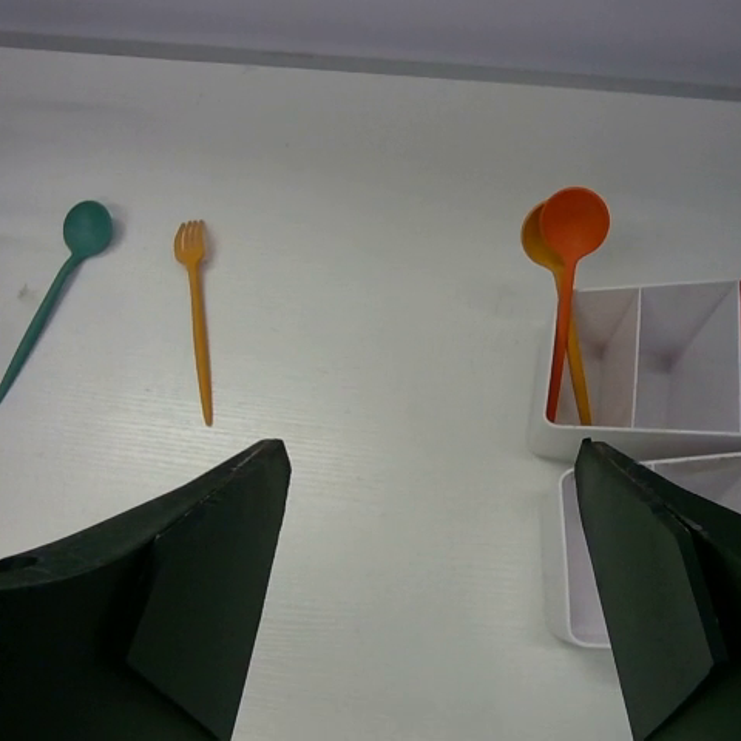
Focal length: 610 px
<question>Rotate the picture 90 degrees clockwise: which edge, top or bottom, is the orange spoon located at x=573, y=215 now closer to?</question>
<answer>Bottom</answer>
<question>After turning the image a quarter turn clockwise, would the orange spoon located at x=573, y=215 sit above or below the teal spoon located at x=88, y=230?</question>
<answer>Below</answer>
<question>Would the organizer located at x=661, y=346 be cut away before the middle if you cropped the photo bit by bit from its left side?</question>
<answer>No</answer>
